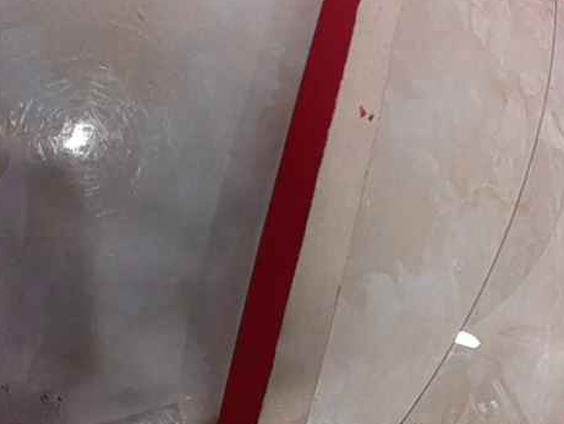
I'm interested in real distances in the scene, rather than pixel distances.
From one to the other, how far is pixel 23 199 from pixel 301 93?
0.264ft

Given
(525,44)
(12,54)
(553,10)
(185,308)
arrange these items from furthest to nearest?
1. (553,10)
2. (525,44)
3. (185,308)
4. (12,54)

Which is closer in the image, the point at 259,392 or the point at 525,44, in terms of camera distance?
the point at 259,392

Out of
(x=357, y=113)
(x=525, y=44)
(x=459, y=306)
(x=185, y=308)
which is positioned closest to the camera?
(x=185, y=308)

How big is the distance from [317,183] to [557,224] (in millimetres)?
176

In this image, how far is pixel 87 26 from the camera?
0.092 metres

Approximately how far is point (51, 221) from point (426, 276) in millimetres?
128

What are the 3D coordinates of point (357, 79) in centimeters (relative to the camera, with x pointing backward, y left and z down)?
(-13.1, -2.4, -4.2)

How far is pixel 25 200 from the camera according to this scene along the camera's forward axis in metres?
0.087

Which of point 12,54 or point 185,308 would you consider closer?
point 12,54

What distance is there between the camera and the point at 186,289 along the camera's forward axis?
0.109 meters

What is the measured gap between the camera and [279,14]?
11.9cm

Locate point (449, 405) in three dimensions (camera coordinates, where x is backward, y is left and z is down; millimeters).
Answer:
(-170, -75, 86)

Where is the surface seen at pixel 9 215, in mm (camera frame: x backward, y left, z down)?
(-86, 62, 0)

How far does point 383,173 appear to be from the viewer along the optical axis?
142mm

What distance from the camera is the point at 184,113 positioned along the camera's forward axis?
107 millimetres

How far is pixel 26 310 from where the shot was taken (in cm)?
8.8

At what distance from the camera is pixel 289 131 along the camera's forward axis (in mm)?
123

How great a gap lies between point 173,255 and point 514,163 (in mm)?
164

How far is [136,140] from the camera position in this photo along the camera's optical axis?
101mm

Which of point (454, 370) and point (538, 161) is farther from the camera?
point (538, 161)

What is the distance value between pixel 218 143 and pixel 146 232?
29 mm
